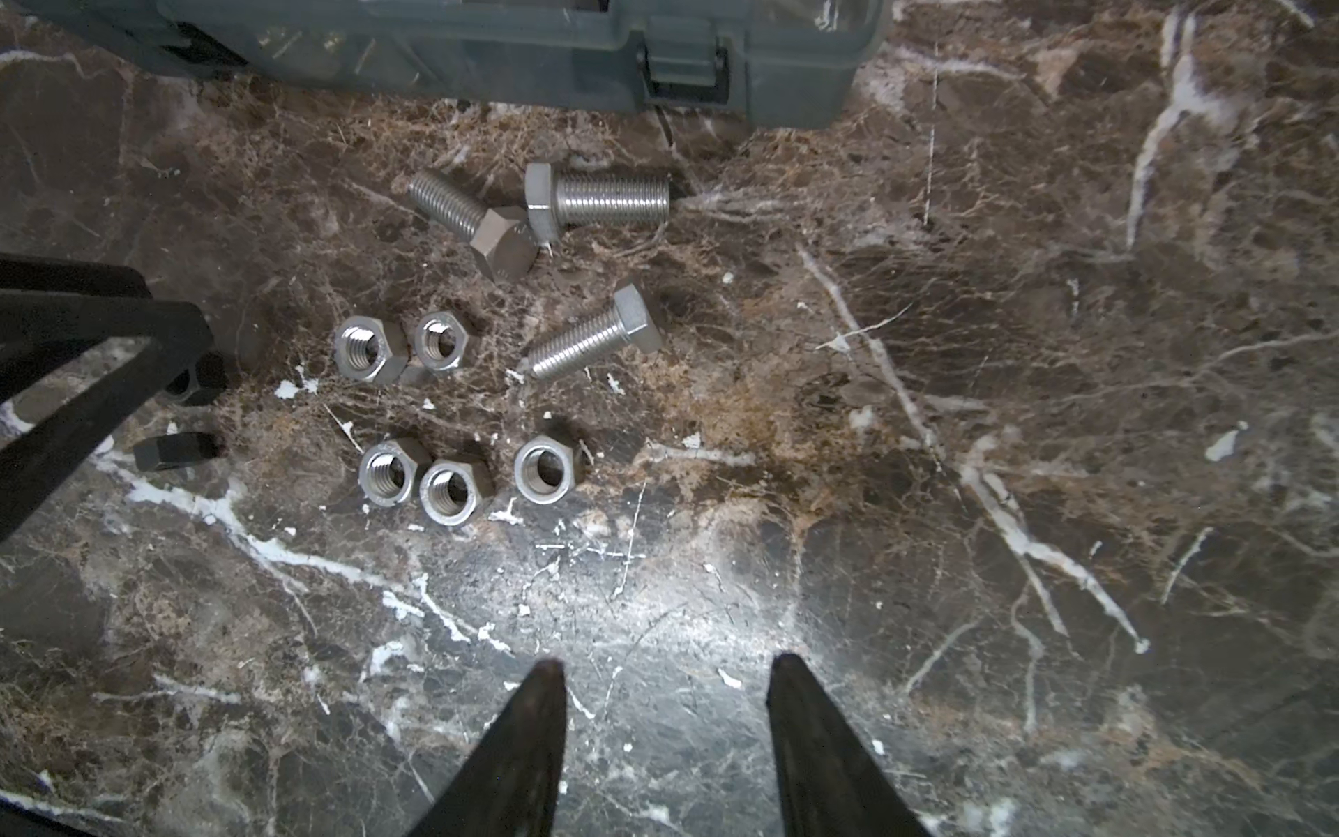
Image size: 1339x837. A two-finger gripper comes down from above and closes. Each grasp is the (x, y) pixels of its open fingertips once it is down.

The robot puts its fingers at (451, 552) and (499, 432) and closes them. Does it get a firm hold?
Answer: Yes

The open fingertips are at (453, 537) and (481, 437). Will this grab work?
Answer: Yes

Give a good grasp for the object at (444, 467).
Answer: [[446, 557], [481, 414]]

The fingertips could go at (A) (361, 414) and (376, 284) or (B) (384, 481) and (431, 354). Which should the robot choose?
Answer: A

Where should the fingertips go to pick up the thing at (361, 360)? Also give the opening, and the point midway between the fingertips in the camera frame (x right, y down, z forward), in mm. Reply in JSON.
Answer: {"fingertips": [[377, 412], [386, 292]], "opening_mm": 46, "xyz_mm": [-118, -24, 193]}

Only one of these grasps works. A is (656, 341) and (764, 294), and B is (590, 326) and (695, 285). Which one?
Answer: B

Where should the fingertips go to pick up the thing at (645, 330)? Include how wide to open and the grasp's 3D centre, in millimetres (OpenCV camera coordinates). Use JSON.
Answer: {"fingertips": [[608, 346], [689, 301]], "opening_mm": 34, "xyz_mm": [-7, -31, 174]}

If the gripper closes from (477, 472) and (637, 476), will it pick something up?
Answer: No

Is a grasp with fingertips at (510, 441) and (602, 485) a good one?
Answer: Yes

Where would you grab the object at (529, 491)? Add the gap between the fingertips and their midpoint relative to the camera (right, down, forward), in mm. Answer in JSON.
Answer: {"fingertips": [[536, 406], [574, 523]], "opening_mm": 45, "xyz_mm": [-44, 18, 184]}

